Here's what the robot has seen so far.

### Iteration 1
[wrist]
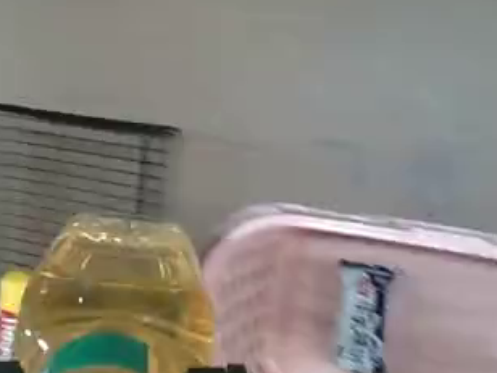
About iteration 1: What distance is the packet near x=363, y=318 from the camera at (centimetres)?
Roughly 52.4 cm.

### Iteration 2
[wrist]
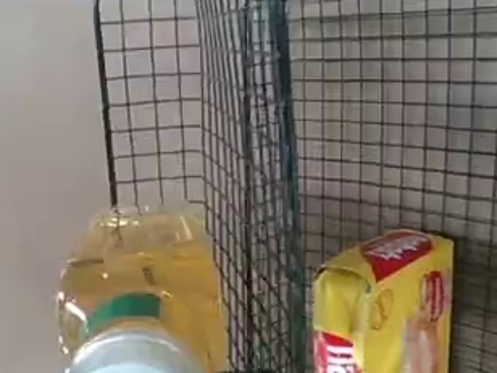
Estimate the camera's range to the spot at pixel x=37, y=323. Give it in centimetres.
Roughly 66.9 cm.
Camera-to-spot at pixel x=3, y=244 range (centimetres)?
Roughly 67.8 cm.
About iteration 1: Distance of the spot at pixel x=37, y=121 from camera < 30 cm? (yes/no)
No.

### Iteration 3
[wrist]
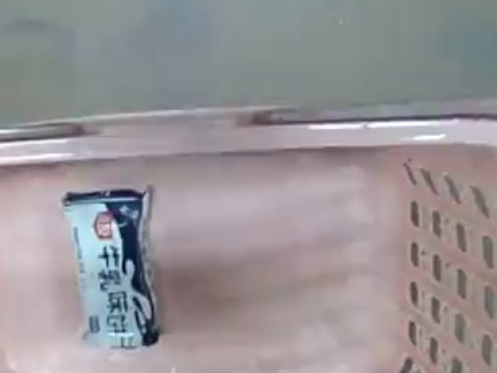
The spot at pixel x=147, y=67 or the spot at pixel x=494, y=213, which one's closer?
The spot at pixel x=494, y=213.
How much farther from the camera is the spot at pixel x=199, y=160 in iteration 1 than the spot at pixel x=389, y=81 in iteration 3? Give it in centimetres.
22.5 cm.

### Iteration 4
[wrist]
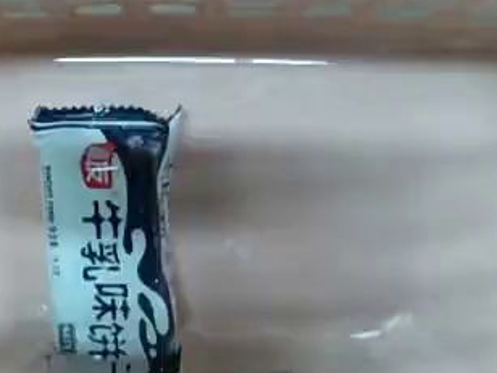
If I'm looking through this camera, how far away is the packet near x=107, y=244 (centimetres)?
Roughly 19.2 cm.
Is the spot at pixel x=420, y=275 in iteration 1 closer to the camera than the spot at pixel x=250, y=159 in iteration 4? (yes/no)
No.
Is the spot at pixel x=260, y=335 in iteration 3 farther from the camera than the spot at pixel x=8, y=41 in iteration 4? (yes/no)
Yes.
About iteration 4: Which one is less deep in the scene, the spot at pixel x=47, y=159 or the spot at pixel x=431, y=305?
The spot at pixel x=47, y=159.
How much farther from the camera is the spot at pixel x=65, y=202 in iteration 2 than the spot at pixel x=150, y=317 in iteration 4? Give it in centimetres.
40.0 cm.
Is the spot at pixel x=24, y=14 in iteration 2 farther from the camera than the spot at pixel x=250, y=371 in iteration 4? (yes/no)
Yes.
